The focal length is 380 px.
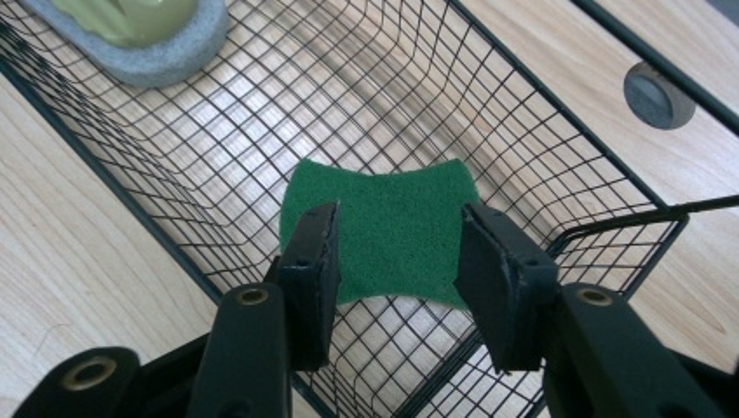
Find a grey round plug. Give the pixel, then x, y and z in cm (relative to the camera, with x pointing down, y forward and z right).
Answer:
[656, 96], at (-7.8, 26.1, 20.0)

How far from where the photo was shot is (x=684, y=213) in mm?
139

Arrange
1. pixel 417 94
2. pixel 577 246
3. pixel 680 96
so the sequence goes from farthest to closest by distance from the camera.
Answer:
pixel 680 96 → pixel 417 94 → pixel 577 246

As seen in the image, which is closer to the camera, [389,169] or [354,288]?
[354,288]

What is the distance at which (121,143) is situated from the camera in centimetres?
20.5

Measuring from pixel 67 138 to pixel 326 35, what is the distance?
0.504 feet

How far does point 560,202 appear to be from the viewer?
22.0 centimetres

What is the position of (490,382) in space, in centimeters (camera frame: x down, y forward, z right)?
(9.2, 19.8, 6.4)

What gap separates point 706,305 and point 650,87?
148 millimetres

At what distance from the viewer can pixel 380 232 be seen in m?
0.181

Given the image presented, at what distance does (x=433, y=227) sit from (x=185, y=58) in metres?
0.159

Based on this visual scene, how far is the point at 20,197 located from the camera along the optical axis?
199 millimetres

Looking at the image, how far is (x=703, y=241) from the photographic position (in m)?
0.225

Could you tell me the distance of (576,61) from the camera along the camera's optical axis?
0.799 feet

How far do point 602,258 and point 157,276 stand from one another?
9.68 inches

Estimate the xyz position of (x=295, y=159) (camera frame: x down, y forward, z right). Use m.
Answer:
(-0.028, 0.213, -0.041)

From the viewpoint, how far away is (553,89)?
0.238 meters

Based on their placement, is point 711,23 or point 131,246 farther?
point 711,23

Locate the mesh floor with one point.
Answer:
(366, 89)
